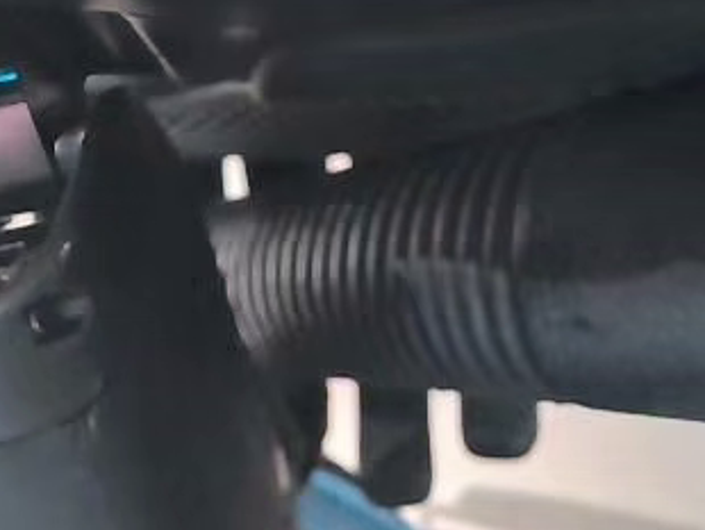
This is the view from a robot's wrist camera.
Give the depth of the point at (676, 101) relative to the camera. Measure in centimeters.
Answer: 6.4 centimetres
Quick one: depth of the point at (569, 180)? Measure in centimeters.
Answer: 6.5 centimetres
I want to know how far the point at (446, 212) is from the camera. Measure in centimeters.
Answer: 7.1 centimetres
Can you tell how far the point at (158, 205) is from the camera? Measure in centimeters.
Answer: 6.5 centimetres
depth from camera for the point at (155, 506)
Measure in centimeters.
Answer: 6.5 centimetres
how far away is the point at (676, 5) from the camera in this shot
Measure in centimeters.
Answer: 5.5 centimetres
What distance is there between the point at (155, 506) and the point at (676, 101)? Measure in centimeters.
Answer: 6.0 centimetres
